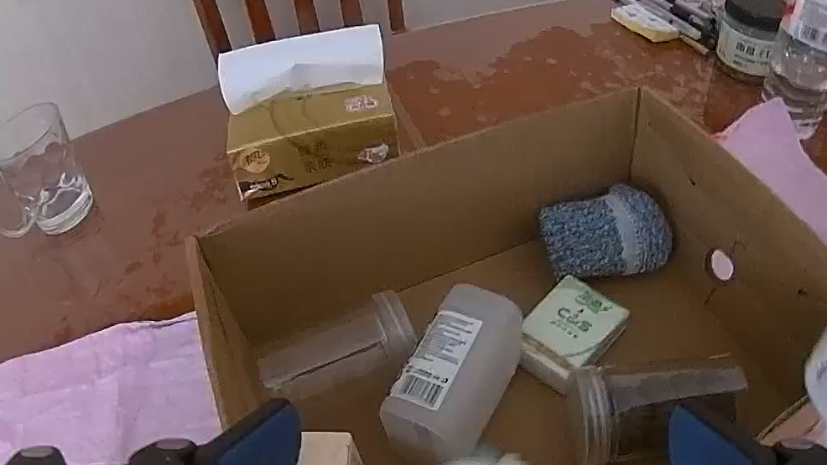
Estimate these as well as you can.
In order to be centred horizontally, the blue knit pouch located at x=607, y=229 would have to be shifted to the left.
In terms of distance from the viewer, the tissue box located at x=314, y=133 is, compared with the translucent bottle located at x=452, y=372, farther.
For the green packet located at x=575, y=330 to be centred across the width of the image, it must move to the left.
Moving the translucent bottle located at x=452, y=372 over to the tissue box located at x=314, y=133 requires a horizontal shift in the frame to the left.
